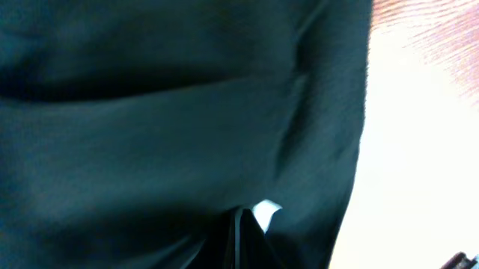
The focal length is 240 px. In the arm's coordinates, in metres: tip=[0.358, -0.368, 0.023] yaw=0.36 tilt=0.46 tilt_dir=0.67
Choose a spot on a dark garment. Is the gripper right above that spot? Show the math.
Dark garment: pixel (182, 103)
Going straight down, the gripper lands at: (212, 185)
Error right in the picture ≈ -0.011 m
Error up in the picture ≈ 0.041 m
Picture right, in the arm's axes = (cos(yaw), sin(yaw)) = (cos(0.36), sin(0.36)) = (0.936, 0.352)
Picture up, in the arm's axes = (-sin(yaw), cos(yaw)) = (-0.352, 0.936)
Move = error right * picture right + error up * picture up = -0.011 * (0.936, 0.352) + 0.041 * (-0.352, 0.936) = (-0.025, 0.035) m
Target = tip + move = (0.358, -0.368) + (-0.025, 0.035) = (0.333, -0.333) m
Length of the move = sqrt((-0.025)^2 + 0.035^2) = 0.043 m
Lined up (within 0.02 m)? 0.043 >= 0.02, so no
